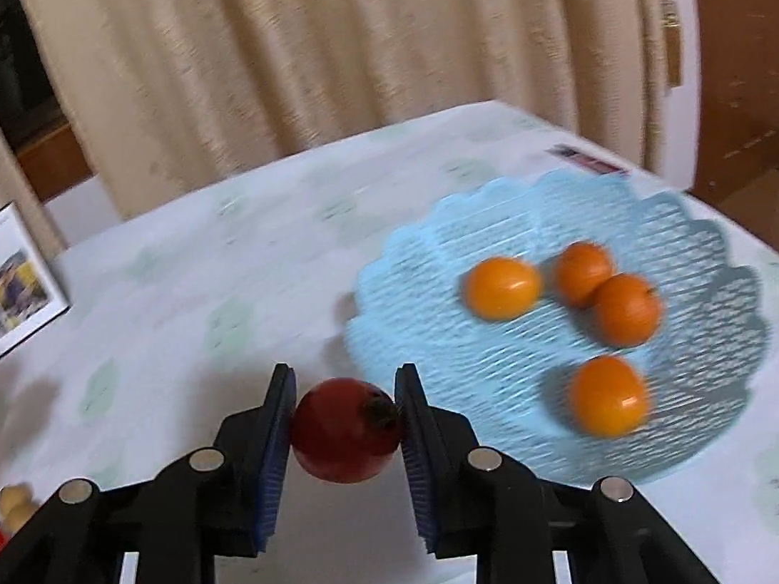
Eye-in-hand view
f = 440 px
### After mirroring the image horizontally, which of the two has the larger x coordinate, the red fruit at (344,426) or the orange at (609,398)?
The red fruit.

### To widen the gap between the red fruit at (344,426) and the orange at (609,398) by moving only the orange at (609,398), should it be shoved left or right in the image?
Right.

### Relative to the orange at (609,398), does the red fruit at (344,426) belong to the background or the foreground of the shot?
The foreground.

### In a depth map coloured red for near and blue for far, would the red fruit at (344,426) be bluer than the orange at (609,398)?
No.

